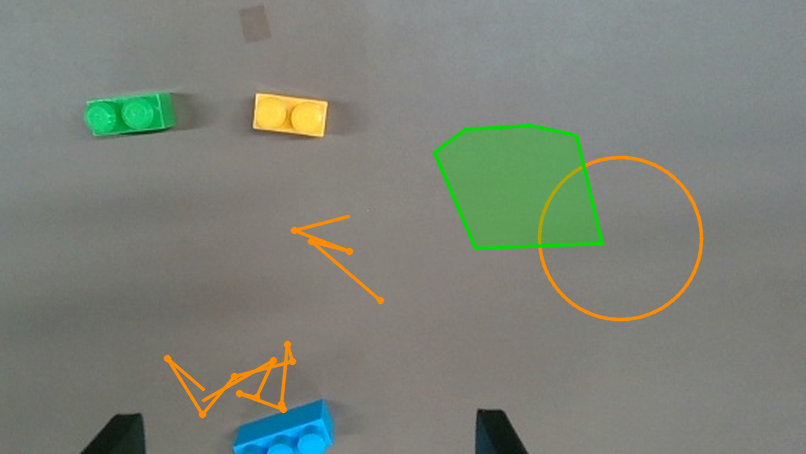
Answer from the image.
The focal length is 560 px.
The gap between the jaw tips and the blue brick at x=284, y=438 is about 420 mm.
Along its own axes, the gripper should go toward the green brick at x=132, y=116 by 172 mm left and 114 mm up.
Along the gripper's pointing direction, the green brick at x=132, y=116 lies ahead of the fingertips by 315 mm.
